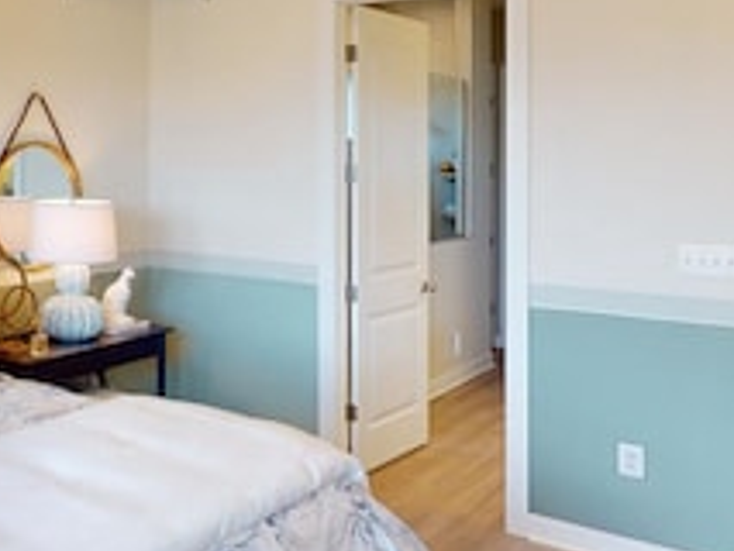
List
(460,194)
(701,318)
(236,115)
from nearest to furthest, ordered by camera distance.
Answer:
(701,318), (236,115), (460,194)

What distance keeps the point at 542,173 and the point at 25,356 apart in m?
2.09

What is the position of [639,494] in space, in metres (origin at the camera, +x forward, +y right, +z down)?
(3.81, 0.90, 0.76)

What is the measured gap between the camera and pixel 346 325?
4315 millimetres

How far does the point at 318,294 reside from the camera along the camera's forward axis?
14.0ft

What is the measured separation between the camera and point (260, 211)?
4336 millimetres

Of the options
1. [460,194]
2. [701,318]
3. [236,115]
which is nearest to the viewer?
[701,318]

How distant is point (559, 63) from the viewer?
147 inches

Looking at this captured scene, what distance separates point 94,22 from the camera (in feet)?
13.5

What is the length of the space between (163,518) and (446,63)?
185 inches

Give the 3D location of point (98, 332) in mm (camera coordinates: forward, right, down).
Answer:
(3711, -1116, 241)

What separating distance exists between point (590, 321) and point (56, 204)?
2.07 m

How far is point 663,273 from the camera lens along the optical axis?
3675mm

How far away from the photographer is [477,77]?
6.52 m

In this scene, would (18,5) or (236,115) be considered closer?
(18,5)

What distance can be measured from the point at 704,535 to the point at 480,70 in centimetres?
367

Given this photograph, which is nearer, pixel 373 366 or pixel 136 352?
pixel 136 352

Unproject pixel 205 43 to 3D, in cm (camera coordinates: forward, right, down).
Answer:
(438, -79, -114)

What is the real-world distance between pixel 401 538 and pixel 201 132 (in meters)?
2.53

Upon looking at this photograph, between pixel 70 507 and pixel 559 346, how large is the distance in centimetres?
239

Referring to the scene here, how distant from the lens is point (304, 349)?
432 cm

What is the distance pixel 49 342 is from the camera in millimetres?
3587
